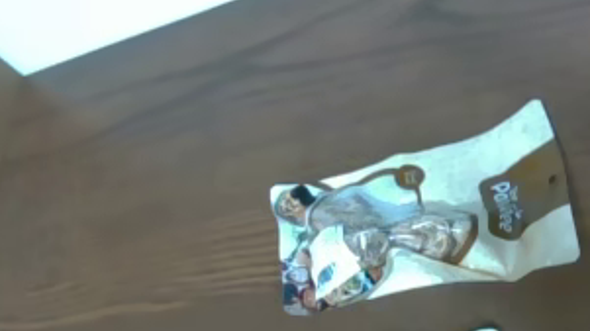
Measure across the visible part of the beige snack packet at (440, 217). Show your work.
Physical size ≈ 21.5 cm
Edges: (282, 268), (566, 177)
Size in pixels = √((566 − 282)² + (268 − 177)²) = 298 px
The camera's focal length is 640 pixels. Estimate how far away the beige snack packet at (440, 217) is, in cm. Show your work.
Distance from the camera = focal length × physical size / size in pixels = 640 × 21.5 / 298 = 46.2 cm
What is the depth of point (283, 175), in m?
0.571
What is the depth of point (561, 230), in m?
0.420
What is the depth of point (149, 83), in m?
0.696
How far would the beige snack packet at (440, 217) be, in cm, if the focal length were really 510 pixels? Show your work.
Distance from the camera = focal length × physical size / size in pixels = 510 × 21.5 / 298 = 36.8 cm
